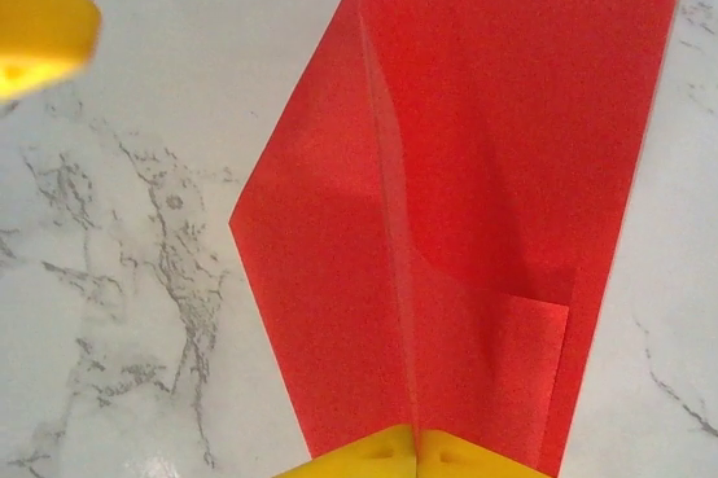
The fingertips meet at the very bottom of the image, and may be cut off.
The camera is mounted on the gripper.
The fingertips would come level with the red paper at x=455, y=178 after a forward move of 5.5cm.
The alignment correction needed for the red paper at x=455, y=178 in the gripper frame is 0.9cm to the right and 3.7cm up.
